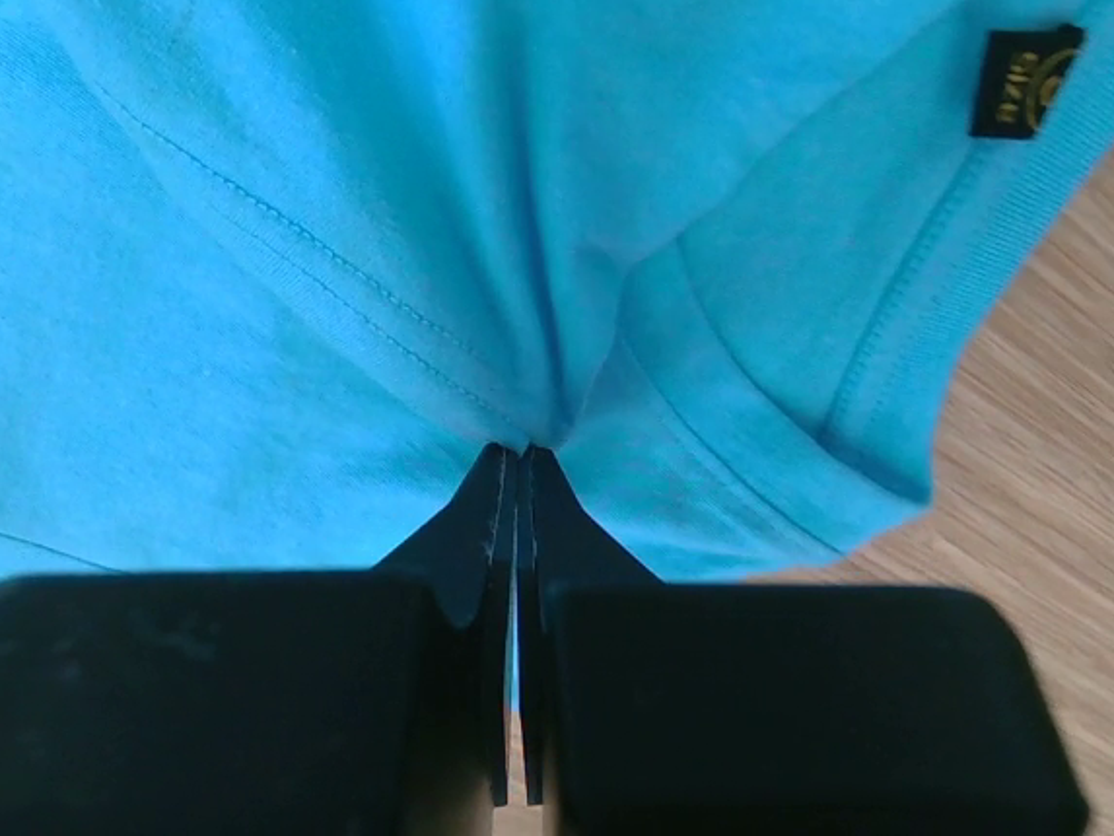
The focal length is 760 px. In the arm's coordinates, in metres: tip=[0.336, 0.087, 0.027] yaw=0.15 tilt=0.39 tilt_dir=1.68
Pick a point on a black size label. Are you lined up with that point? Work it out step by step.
Black size label: pixel (1027, 63)
Spot straight below the gripper: (517, 428)
Error right in the image ≈ 0.080 m
Error up in the image ≈ 0.074 m
Image right, in the arm's axes = (cos(yaw), sin(yaw)) = (cos(0.15), sin(0.15)) = (0.989, 0.149)
Image up, in the arm's axes = (-sin(yaw), cos(yaw)) = (-0.149, 0.989)
Move = error right × image right + error up × image up = 0.080 × (0.989, 0.149) + 0.074 × (-0.149, 0.989) = (0.068, 0.085) m
Target = tip + move = (0.336, 0.087) + (0.068, 0.085) = (0.404, 0.172) m
Distance to move = √(0.068² + 0.085²) = 0.109 m
Lined up (within 0.02 m)? 0.109 ≥ 0.02, so no
